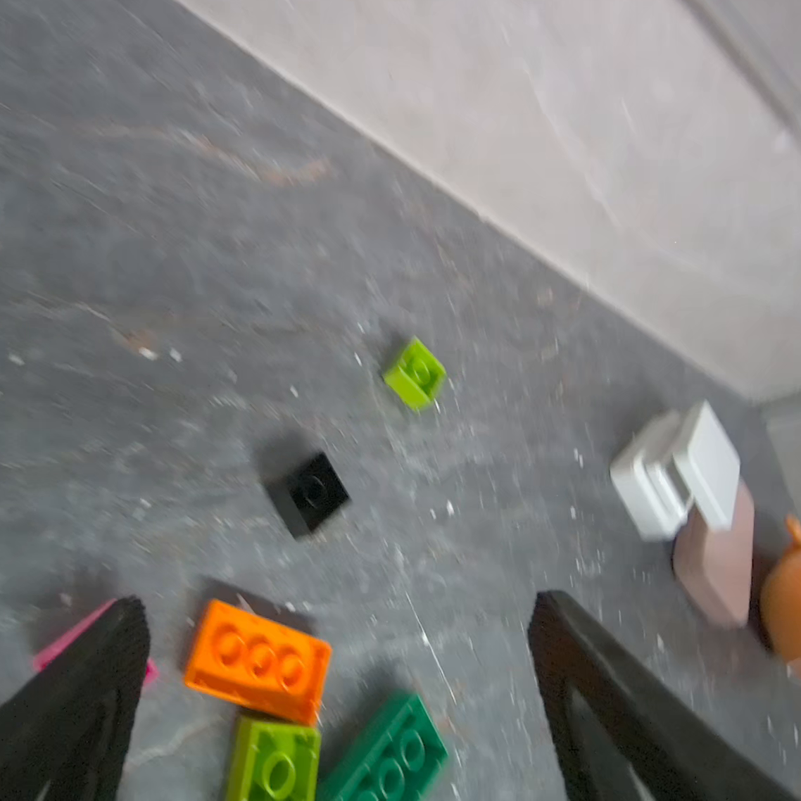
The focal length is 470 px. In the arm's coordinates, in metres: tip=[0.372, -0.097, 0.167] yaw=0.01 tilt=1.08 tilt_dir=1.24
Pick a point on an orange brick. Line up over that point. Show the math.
Orange brick: pixel (255, 664)
Spot straight below the gripper: (162, 640)
Error right in the image ≈ 0.041 m
Error up in the image ≈ -0.009 m
Image right, in the arm's axes = (cos(yaw), sin(yaw)) = (cos(0.01), sin(0.01)) = (1.000, 0.010)
Image up, in the arm's axes = (-sin(yaw), cos(yaw)) = (-0.010, 1.000)
Move = error right × image right + error up × image up = 0.041 × (1.000, 0.010) + (-0.009) × (-0.010, 1.000) = (0.041, -0.009) m
Goal = tip + move = (0.372, -0.097) + (0.041, -0.009) = (0.413, -0.106) m
Length of the move = √(0.041² + (-0.009)²) = 0.042 m
Lined up already (within 0.02 m)? 0.042 ≥ 0.02, so no
